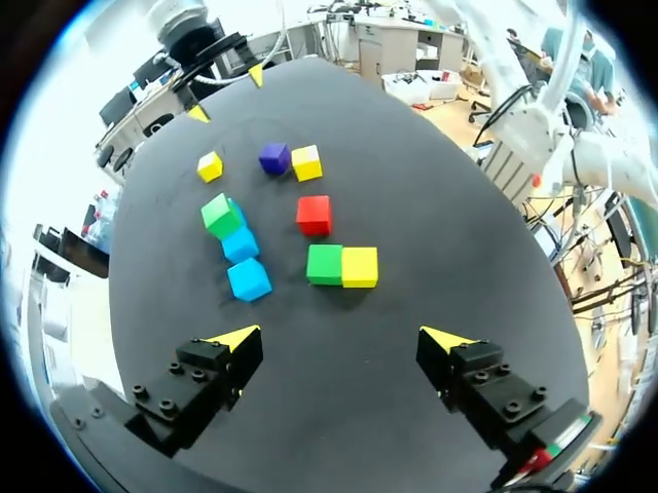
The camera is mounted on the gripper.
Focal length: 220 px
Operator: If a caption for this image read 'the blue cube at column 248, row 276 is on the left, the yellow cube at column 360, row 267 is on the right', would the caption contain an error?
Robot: No.
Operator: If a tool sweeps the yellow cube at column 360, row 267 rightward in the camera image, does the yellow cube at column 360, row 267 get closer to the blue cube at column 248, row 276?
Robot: No.
